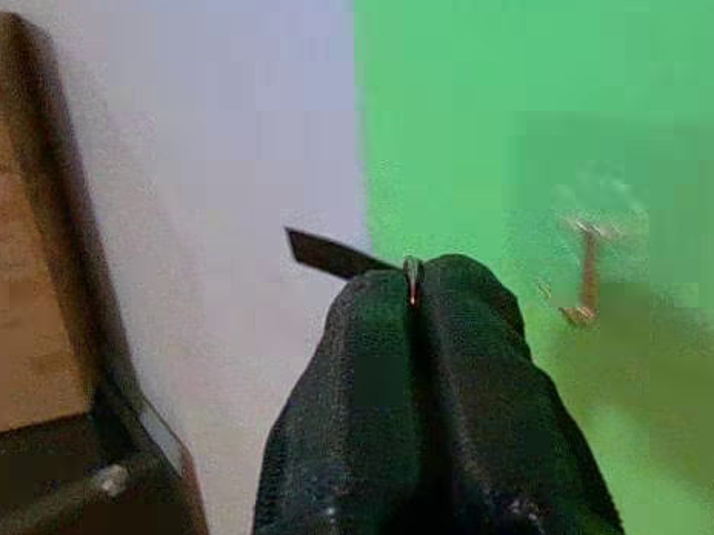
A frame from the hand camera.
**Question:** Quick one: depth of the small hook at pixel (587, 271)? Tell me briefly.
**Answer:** The small hook at pixel (587, 271) sits about 150 millimeters away.

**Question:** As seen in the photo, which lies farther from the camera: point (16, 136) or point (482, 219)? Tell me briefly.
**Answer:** Looks like point (16, 136).

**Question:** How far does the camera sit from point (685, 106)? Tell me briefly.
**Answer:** It's 120 millimeters away.

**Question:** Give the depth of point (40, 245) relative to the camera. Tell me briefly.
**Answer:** Its depth is about 551 millimeters.

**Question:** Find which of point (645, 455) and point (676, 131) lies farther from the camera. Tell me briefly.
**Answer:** The more distant is point (645, 455).

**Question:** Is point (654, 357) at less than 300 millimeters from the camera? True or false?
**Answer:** True.

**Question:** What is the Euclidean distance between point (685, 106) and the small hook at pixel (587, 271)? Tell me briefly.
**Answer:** About 45 millimeters, straight-line.

